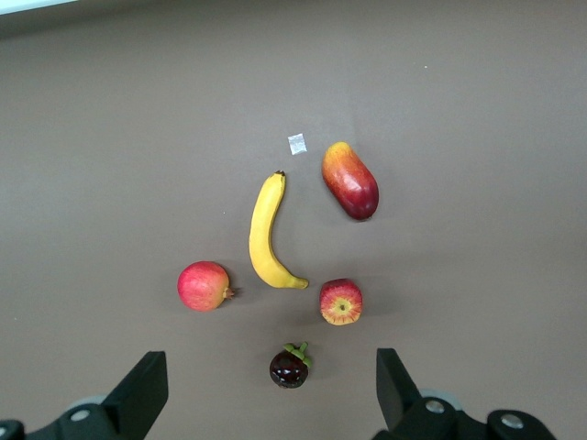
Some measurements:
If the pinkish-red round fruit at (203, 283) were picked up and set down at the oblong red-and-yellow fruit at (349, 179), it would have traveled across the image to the right.
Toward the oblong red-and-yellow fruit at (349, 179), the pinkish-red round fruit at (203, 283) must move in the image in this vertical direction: up.
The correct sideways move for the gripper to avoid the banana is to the right.
